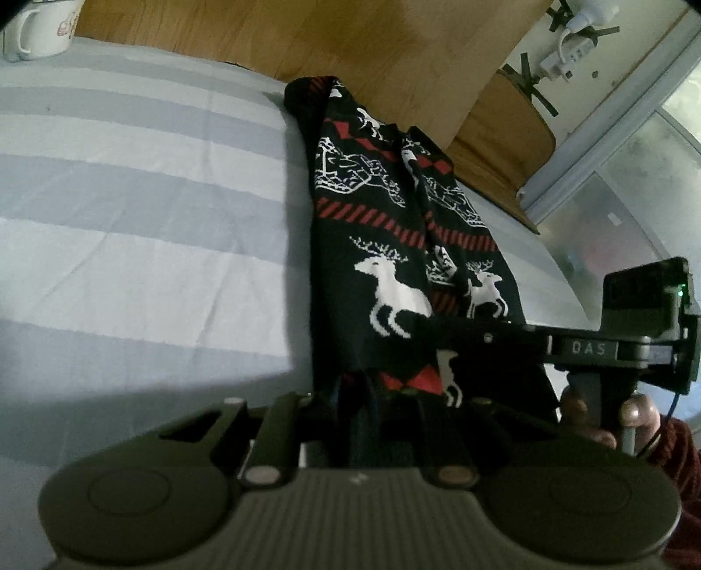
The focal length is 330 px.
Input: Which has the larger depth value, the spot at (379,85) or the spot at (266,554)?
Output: The spot at (379,85).
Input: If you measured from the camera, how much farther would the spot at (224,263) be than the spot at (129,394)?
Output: 6.6 cm.
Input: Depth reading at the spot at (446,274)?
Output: 27.8 cm.
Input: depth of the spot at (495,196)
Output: 60.9 cm.
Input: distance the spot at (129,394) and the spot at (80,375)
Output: 2.5 cm.
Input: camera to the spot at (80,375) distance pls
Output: 10.1 cm.
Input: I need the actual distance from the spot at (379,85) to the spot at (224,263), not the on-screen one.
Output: 47.9 cm.
